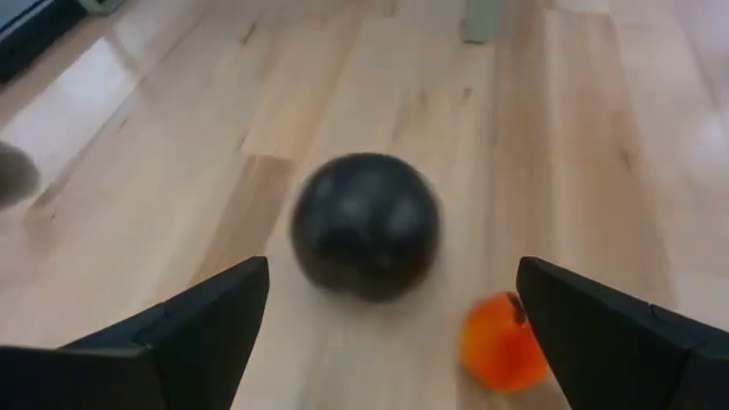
**Question:** Say how the jaws should travel, in their own frame, to arrive at the dark purple wrinkled fruit at 366,226.
**Answer:** 1.0 centimeters to the left / 0.9 centimeters up / 1.4 centimeters forward

